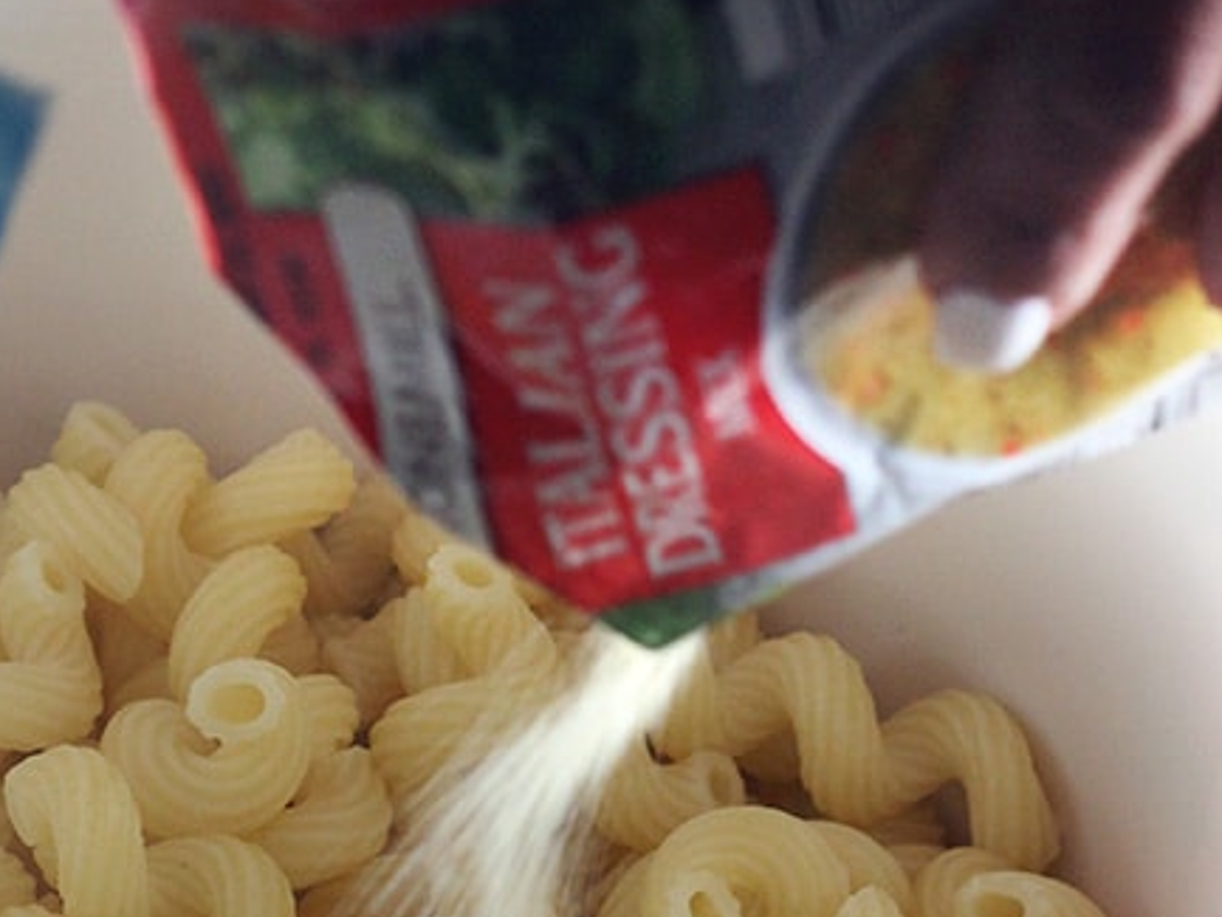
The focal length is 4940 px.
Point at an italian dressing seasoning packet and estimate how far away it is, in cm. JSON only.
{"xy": [650, 224], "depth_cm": 48.6}
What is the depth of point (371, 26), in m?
0.486
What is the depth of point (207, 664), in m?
0.632
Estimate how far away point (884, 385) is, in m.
0.489
